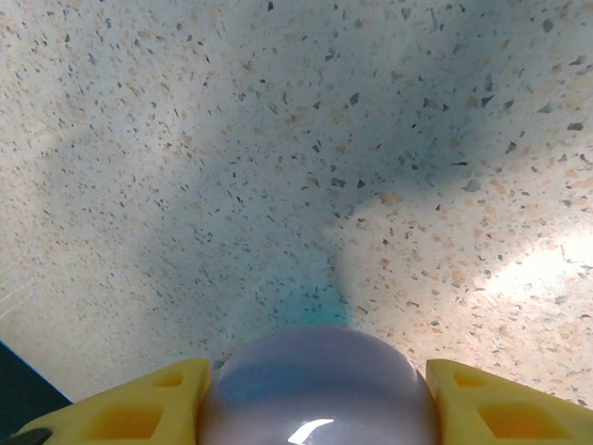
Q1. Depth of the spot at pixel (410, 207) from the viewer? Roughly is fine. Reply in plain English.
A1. Estimated at 12 centimetres.

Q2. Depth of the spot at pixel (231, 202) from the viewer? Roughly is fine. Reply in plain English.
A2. Estimated at 16 centimetres.

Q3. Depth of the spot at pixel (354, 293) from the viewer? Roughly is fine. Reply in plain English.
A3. Estimated at 16 centimetres.

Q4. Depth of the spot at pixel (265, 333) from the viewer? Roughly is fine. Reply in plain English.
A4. Estimated at 21 centimetres.

